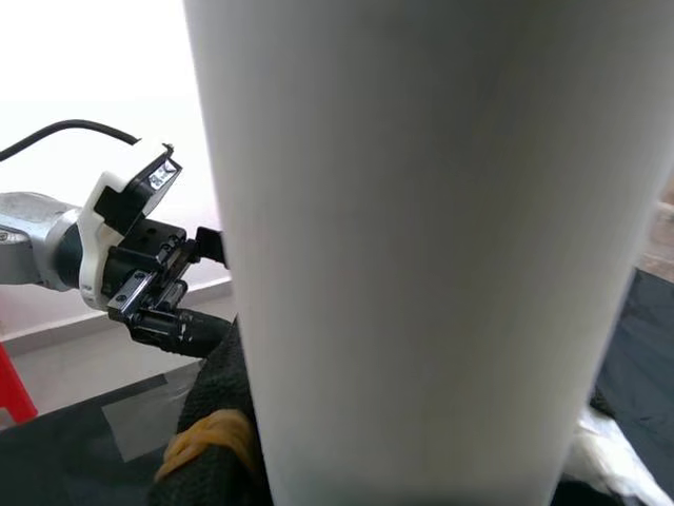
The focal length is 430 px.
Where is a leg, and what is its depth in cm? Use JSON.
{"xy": [422, 254], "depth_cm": 4.8}
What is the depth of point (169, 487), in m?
0.062
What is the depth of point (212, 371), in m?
0.076
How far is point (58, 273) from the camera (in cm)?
31.2
